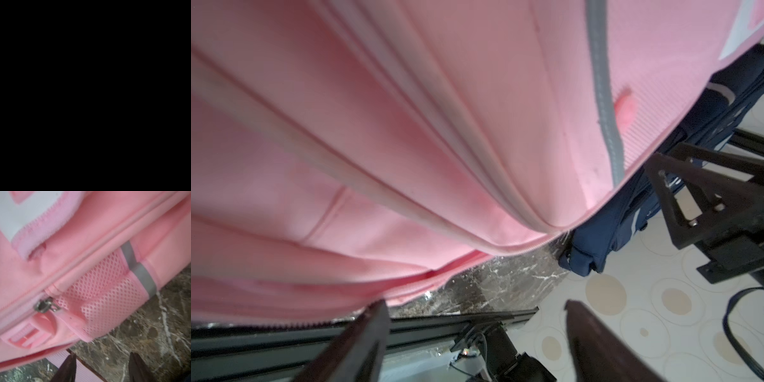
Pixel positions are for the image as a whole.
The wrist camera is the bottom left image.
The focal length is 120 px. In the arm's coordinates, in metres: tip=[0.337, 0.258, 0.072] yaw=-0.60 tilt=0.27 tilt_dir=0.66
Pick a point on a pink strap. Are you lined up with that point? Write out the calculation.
Pink strap: at (88, 372)
Going straight down, the gripper lands at: (99, 324)
Error right in the image ~ -0.017 m
Error up in the image ~ -0.071 m
Image right, in the arm's axes = (cos(yaw), sin(yaw)) = (cos(-0.60), sin(-0.60)) = (0.825, -0.565)
Image up, in the arm's axes = (-sin(yaw), cos(yaw)) = (0.565, 0.825)
Move = error right * image right + error up * image up = -0.017 * (0.825, -0.565) + (-0.071) * (0.565, 0.825) = (-0.054, -0.049) m
Goal = tip + move = (0.337, 0.258) + (-0.054, -0.049) = (0.283, 0.209) m
Distance to move = sqrt((-0.054)**2 + (-0.049)**2) = 0.073 m
Lined up (within 0.02 m)? 0.073 >= 0.02, so no
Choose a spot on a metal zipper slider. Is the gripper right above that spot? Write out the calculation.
Metal zipper slider: at (44, 305)
Going straight down, the gripper lands at: (99, 324)
Error right in the image ~ -0.044 m
Error up in the image ~ 0.043 m
Image right, in the arm's axes = (cos(yaw), sin(yaw)) = (cos(-0.60), sin(-0.60)) = (0.825, -0.565)
Image up, in the arm's axes = (-sin(yaw), cos(yaw)) = (0.565, 0.825)
Move = error right * image right + error up * image up = -0.044 * (0.825, -0.565) + 0.043 * (0.565, 0.825) = (-0.012, 0.060) m
Goal = tip + move = (0.337, 0.258) + (-0.012, 0.060) = (0.325, 0.318) m
Distance to move = sqrt((-0.012)**2 + 0.060**2) = 0.061 m
Lined up (within 0.02 m)? 0.061 >= 0.02, so no
